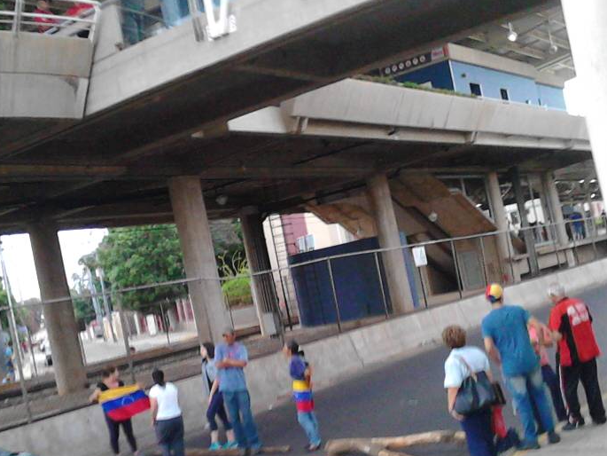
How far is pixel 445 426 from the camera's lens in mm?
11709

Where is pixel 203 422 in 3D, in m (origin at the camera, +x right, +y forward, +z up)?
(-1.93, 16.06, -3.76)

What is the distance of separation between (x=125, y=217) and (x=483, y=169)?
1679cm

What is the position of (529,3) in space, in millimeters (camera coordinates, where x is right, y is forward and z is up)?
(3420, 13082, 3398)

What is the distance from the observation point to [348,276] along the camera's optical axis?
3313 centimetres

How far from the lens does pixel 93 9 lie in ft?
46.1

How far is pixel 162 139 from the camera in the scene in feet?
55.7

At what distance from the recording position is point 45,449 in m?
13.4

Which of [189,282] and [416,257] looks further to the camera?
[416,257]

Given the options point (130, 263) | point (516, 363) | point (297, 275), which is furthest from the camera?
point (130, 263)

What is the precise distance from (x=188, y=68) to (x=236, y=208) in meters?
21.4

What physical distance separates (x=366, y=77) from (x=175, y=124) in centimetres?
736

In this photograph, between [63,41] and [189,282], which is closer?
[63,41]

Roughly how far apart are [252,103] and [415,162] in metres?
15.8

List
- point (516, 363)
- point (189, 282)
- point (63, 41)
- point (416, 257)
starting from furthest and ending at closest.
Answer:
point (416, 257)
point (189, 282)
point (63, 41)
point (516, 363)

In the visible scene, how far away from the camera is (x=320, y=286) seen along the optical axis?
33.2 metres

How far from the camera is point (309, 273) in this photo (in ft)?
112

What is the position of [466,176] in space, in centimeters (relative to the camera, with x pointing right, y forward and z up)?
(718, 3757, 227)

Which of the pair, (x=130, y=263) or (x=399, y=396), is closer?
(x=399, y=396)

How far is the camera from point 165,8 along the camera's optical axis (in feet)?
44.8

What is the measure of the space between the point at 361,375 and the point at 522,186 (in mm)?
27230

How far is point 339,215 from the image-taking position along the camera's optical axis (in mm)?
37967

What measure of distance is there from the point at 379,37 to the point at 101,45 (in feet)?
15.0
